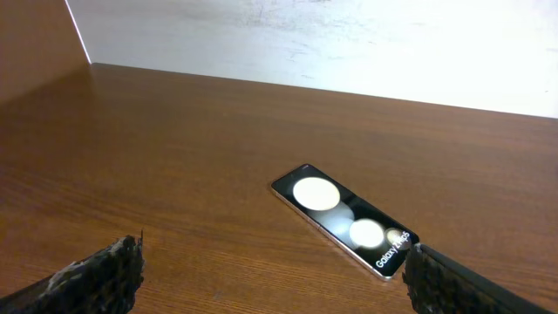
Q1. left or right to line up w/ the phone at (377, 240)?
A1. right

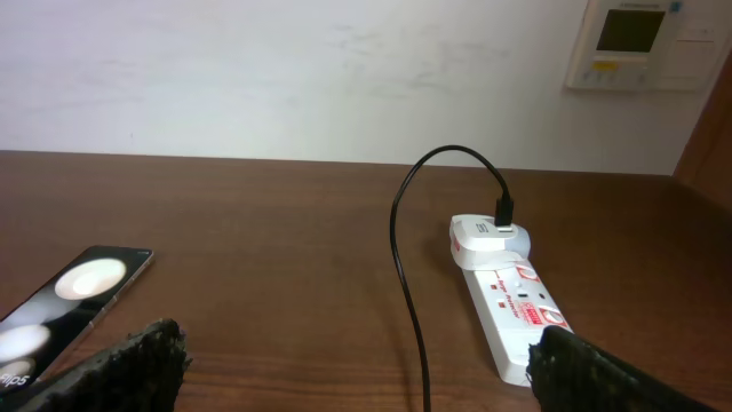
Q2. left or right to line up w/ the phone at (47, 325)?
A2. left

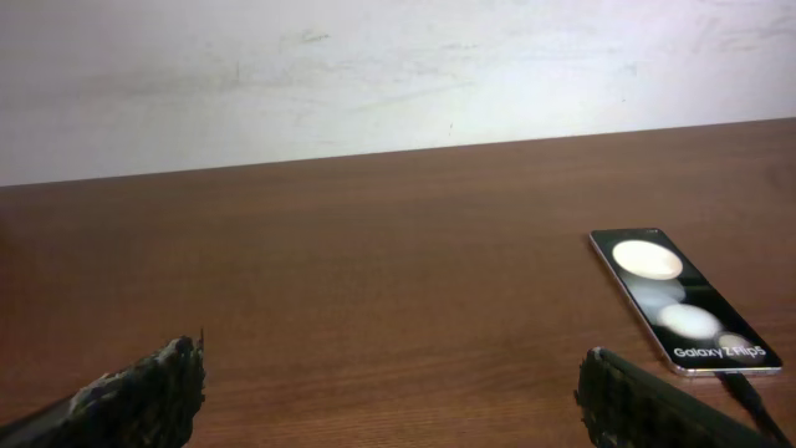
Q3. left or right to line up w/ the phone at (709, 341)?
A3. right

